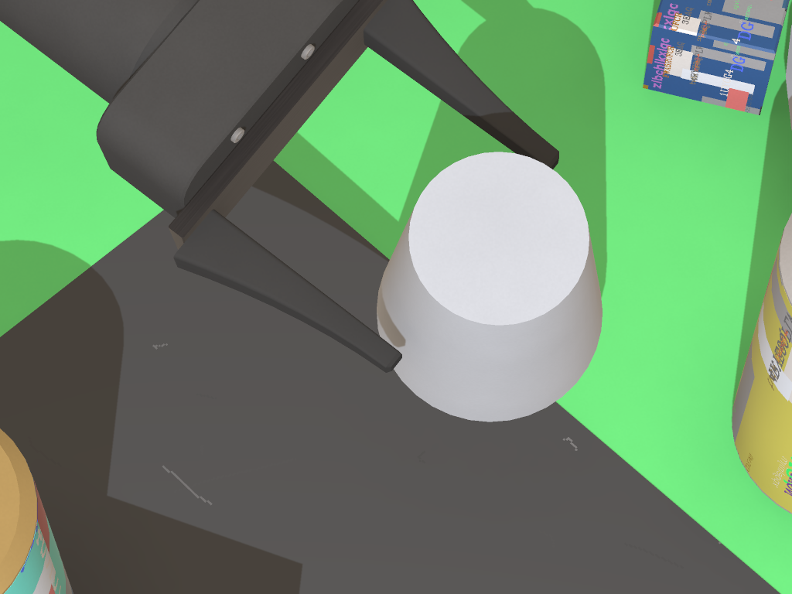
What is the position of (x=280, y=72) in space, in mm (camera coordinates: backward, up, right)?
(-616, 68, -35)

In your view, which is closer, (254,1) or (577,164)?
(254,1)

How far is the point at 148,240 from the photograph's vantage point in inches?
28.63

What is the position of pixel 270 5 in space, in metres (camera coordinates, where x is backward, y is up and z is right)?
(-0.621, 0.089, -0.038)

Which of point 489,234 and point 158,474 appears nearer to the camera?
point 489,234

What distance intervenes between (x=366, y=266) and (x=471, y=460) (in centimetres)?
8.4

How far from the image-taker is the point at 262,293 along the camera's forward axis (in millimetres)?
620

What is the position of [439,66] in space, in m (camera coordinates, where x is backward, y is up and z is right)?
(-0.637, 0.072, 0.014)

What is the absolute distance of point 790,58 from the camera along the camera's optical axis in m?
0.742

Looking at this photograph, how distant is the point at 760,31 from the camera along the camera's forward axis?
72.8 centimetres

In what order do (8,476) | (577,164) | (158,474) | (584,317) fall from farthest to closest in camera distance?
1. (577,164)
2. (158,474)
3. (584,317)
4. (8,476)

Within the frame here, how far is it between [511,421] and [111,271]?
0.497 ft

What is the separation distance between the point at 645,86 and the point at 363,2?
0.161 m

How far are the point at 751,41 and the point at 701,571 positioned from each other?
0.632 feet

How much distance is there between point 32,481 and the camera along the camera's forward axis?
0.559 metres

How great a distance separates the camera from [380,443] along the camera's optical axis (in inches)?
26.95

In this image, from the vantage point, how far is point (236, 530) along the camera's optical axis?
66.8 cm

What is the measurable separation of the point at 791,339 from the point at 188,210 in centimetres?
18.4

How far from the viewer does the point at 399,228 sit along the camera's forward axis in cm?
73.0

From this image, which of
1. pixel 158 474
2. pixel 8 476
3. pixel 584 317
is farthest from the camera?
pixel 158 474

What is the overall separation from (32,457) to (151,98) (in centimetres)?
14.1

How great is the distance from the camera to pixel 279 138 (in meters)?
0.638

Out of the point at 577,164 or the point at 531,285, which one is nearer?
the point at 531,285
